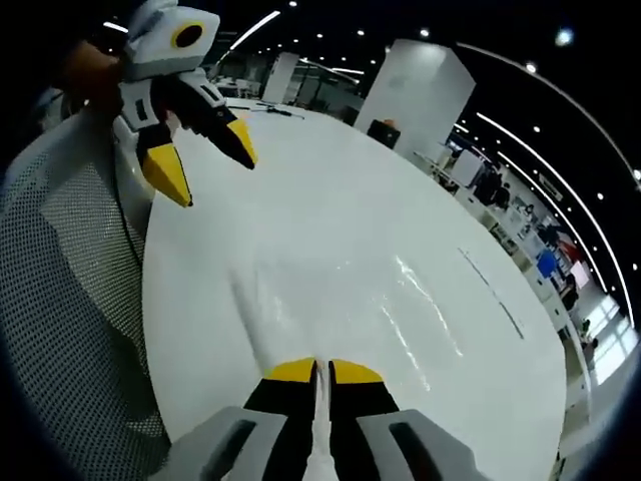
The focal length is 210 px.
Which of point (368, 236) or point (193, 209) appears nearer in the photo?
point (193, 209)

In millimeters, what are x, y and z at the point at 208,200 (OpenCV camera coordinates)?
(-156, -78, 258)

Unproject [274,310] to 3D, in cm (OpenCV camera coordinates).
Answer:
(-4.2, 4.9, 18.7)

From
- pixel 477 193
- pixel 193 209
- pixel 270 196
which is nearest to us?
pixel 193 209

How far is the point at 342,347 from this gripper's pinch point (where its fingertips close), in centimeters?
6.3

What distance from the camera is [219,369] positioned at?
13.1 centimetres

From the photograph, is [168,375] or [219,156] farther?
[219,156]

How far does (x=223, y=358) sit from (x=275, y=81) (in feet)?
21.30

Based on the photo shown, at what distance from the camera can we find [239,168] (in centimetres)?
35.0

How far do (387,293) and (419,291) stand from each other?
0.218ft

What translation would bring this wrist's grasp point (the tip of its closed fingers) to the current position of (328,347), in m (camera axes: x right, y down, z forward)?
(-0.005, 0.026, 0.051)

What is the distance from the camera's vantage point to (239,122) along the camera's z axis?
15.0 centimetres

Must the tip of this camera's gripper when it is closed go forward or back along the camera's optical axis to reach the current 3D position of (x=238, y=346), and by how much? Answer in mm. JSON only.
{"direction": "forward", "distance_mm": 23}

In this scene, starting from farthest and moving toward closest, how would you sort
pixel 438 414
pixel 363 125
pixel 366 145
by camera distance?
pixel 363 125, pixel 366 145, pixel 438 414

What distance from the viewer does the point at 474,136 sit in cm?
369.6

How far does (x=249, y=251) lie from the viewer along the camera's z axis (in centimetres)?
22.5

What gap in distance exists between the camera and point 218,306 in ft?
0.55

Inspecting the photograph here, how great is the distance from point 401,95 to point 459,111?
1052 millimetres

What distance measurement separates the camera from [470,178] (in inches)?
73.96

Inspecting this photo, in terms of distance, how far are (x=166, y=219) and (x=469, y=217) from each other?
3.599 ft

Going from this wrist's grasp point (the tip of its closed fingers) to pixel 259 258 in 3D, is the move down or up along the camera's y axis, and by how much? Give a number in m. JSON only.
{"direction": "up", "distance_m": 0.054}

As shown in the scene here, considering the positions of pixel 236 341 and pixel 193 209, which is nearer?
pixel 236 341

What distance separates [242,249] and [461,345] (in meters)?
0.32

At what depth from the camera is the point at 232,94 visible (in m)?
3.39

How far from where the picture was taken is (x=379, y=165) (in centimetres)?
73.2

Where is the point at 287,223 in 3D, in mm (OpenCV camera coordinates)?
(-45, -44, 282)

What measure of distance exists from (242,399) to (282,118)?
1065 mm
